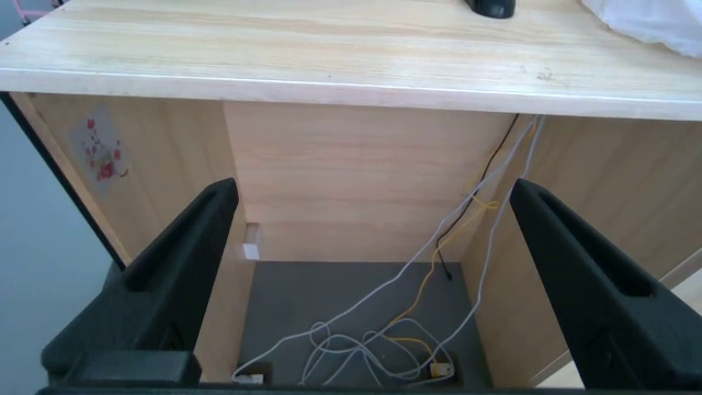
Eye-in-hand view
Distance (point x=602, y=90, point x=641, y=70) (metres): 0.09
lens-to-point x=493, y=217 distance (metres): 1.14
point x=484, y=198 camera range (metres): 1.13
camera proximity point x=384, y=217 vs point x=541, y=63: point x=541, y=63
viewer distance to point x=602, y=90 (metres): 0.32
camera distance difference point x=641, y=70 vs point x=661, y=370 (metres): 0.30
